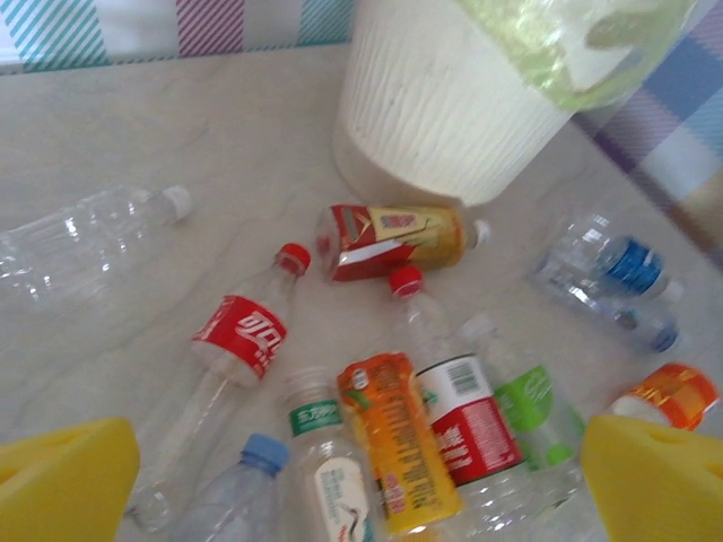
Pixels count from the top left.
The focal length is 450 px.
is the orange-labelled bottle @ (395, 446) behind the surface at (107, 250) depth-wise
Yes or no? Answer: No
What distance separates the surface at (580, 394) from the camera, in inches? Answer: 17.8 in
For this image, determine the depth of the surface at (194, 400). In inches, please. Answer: 12.6 in
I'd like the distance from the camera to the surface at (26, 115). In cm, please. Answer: 45.6 cm
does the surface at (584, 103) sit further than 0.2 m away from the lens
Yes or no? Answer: Yes
